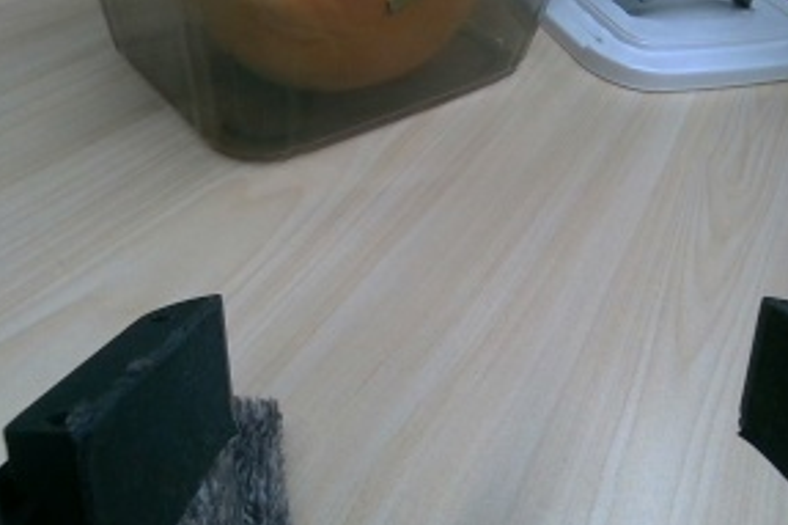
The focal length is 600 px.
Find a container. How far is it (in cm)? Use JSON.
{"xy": [295, 48], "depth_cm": 22.5}
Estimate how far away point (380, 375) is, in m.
0.20
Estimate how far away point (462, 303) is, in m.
0.22
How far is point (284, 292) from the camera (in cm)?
21.3
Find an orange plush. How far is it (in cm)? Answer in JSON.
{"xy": [330, 20], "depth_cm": 22.5}
